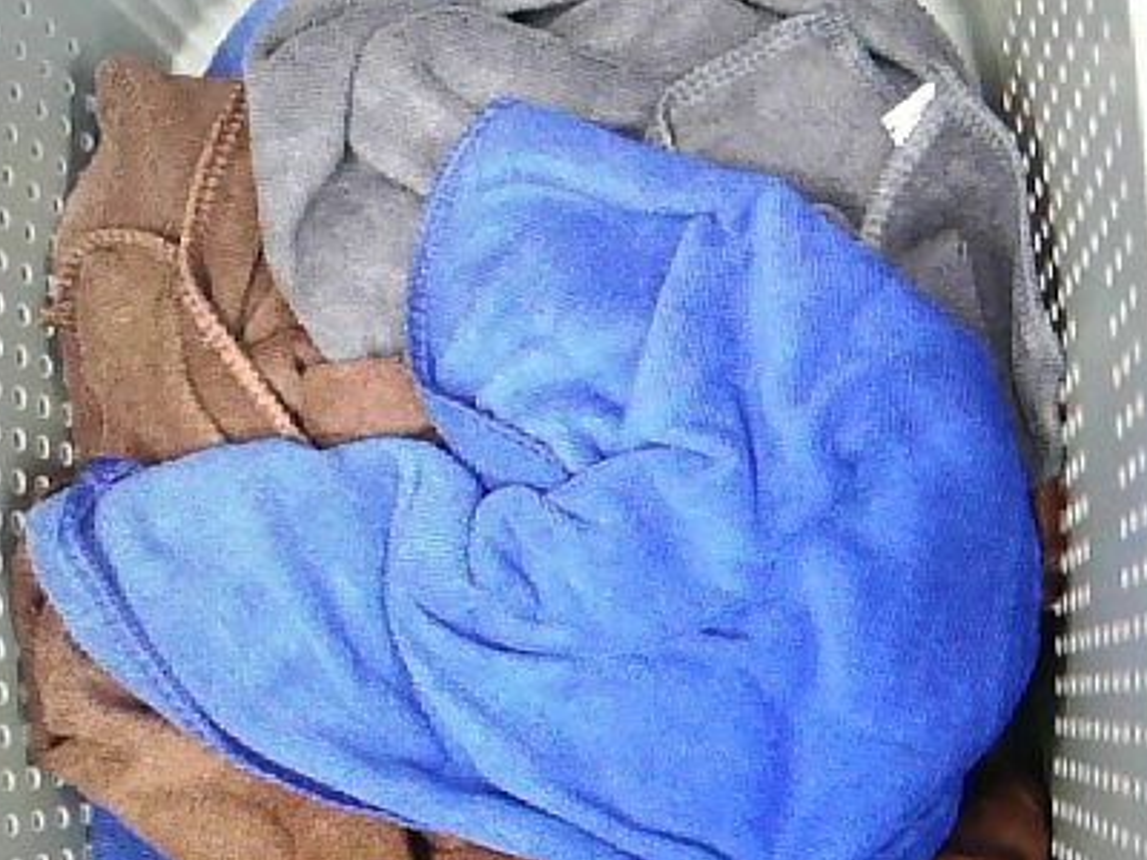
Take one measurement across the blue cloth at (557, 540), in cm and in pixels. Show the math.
Real size ≈ 17.2 cm
Opposite edges: (416, 825), (741, 173)
Apparent size = √((741 - 416)² + (825 - 173)²) = 729 px
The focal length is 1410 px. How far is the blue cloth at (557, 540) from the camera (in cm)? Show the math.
Distance from the camera = focal length · real size / apparent size = 1410 · 17.2 / 729 = 33.3 cm
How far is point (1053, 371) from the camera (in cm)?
33.0
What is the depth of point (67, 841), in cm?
34.7
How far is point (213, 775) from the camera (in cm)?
34.0
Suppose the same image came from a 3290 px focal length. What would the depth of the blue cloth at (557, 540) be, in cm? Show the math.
Distance from the camera = focal length · real size / apparent size = 3290 · 17.2 / 729 = 77.6 cm
